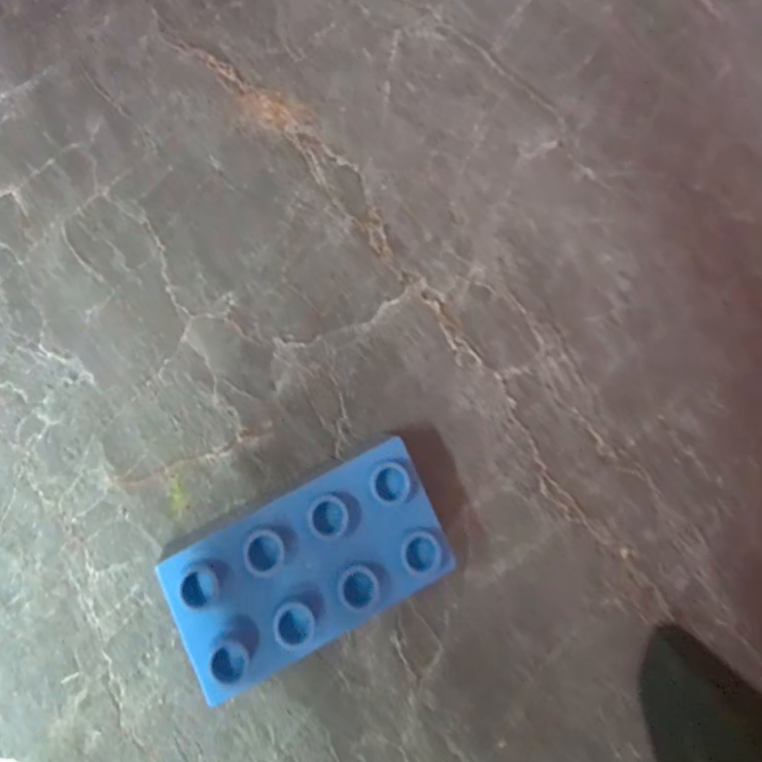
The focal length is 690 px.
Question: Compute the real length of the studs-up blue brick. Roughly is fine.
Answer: It's about 6 cm long.

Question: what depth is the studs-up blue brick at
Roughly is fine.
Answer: 16 cm, roughly.

